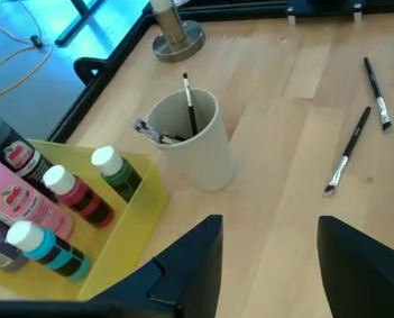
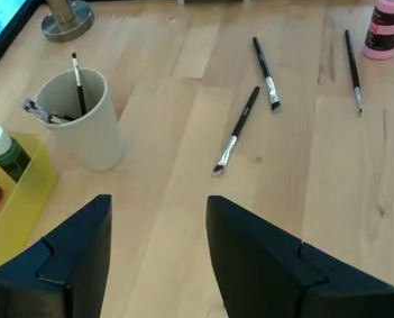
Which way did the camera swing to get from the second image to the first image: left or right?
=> left
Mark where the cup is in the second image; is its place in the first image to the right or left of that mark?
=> right
